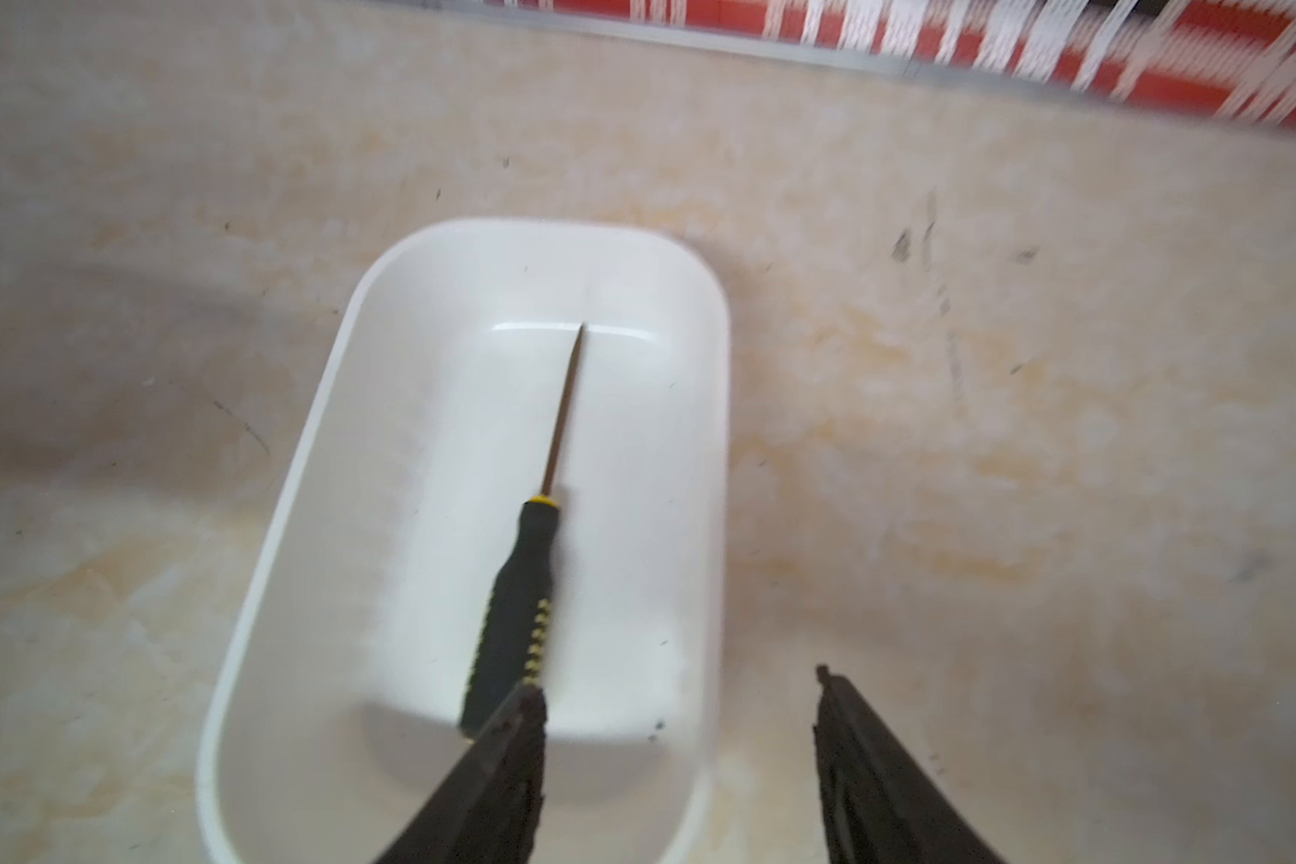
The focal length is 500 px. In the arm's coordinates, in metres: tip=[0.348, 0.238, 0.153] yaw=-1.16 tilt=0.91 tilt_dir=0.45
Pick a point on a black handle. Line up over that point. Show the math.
Black handle: pixel (518, 609)
Where the gripper would land: (688, 703)
Gap right in the image ≈ -0.071 m
Gap up in the image ≈ 0.035 m
Image right, in the arm's axes = (cos(yaw), sin(yaw)) = (cos(-1.16), sin(-1.16)) = (0.399, -0.917)
Image up, in the arm's axes = (-sin(yaw), cos(yaw)) = (0.917, 0.399)
Move = gap right × image right + gap up × image up = -0.071 × (0.399, -0.917) + 0.035 × (0.917, 0.399) = (0.004, 0.079) m
Target = tip + move = (0.348, 0.238) + (0.004, 0.079) = (0.352, 0.317) m
Length of the move = √(0.004² + 0.079²) = 0.079 m
Lined up to begin with (within 0.02 m)? 0.079 ≥ 0.02, so no
